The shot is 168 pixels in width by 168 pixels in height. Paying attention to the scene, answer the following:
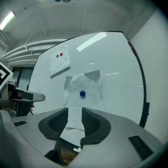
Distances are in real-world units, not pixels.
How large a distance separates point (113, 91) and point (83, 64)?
0.22m

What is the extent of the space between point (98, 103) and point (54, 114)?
7.97 inches

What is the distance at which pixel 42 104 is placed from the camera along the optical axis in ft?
1.04

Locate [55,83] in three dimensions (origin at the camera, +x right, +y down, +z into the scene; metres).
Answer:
(-0.201, -0.006, 0.321)

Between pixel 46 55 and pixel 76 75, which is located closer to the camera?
pixel 76 75

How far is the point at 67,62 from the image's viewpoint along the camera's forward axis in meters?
0.32

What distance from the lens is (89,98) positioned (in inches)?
9.50

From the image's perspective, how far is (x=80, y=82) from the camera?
0.27 metres

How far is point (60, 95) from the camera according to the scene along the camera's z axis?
0.29 metres

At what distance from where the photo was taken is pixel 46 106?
11.71 inches

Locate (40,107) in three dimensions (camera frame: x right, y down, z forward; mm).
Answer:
(-371, 213, 314)

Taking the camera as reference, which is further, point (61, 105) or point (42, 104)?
point (42, 104)

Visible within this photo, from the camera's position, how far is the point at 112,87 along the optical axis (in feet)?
0.74

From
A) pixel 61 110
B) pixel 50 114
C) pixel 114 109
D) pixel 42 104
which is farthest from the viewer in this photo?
pixel 42 104

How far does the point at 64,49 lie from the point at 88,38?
236mm

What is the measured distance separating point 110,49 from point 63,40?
0.88 m

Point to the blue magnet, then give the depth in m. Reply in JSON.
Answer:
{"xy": [82, 93], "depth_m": 0.247}

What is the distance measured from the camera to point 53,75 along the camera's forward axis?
1.127 ft
